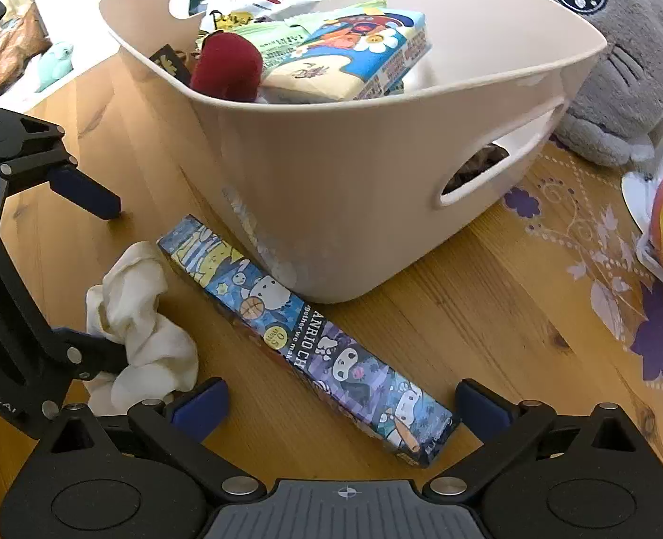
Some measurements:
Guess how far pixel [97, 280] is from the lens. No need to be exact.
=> Roughly 7 inches
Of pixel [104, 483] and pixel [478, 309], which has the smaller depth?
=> Pixel [104, 483]
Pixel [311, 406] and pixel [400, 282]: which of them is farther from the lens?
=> Pixel [400, 282]
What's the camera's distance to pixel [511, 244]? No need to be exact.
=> Roughly 7 inches
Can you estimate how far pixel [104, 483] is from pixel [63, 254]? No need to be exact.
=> Roughly 8 inches
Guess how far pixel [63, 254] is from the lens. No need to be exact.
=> Roughly 8 inches
